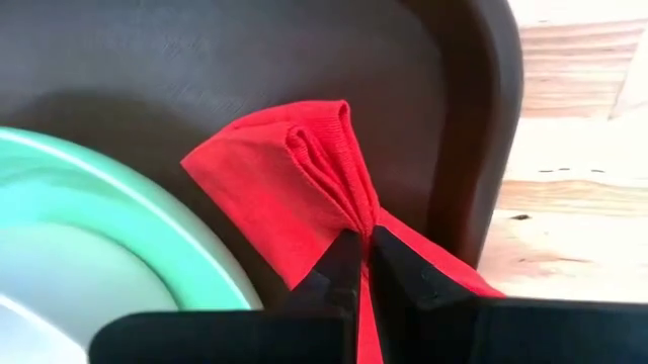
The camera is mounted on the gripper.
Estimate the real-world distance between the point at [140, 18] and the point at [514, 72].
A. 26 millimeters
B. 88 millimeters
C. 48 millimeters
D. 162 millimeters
D. 162 millimeters

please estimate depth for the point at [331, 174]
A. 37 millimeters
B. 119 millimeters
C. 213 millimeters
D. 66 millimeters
B. 119 millimeters

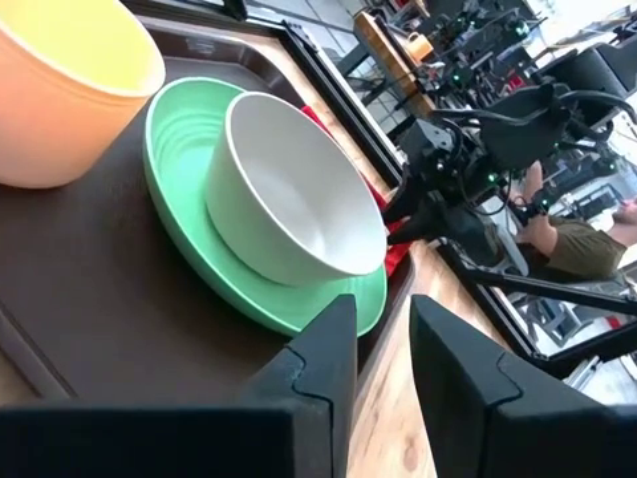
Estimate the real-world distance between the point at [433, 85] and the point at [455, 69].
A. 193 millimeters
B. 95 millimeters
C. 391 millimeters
A. 193 millimeters

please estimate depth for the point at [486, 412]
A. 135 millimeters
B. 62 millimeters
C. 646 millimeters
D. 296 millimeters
B. 62 millimeters

